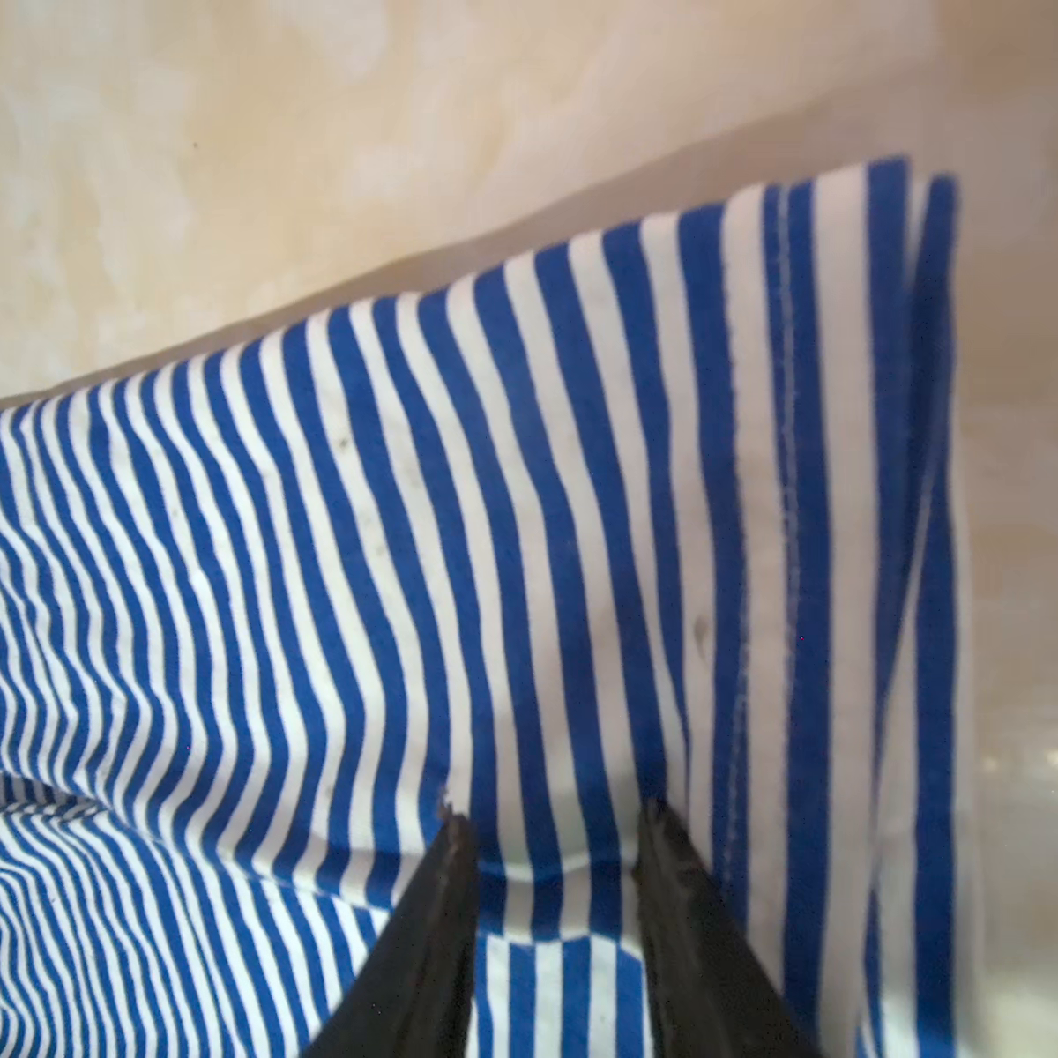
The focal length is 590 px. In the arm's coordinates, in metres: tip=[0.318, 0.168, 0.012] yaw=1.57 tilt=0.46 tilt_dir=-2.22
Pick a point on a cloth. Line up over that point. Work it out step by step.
Cloth: pixel (375, 550)
Where the gripper would land: (565, 853)
Offset right in the picture ≈ -0.035 m
Offset up in the picture ≈ 0.042 m
Picture right, in the arm's axes = (cos(yaw), sin(yaw)) = (cos(1.57), sin(1.57)) = (0.001, 1.000)
Picture up, in the arm's axes = (-sin(yaw), cos(yaw)) = (-1.000, 0.001)
Move = offset right × picture right + offset up × picture up = -0.035 × (0.001, 1.000) + 0.042 × (-1.000, 0.001) = (-0.042, -0.035) m
Target = tip + move = (0.318, 0.168) + (-0.042, -0.035) = (0.276, 0.133) m
Length of the move = √((-0.042)² + (-0.035)²) = 0.055 m
Lined up before moving (within 0.02 m)? 0.055 ≥ 0.02, so no
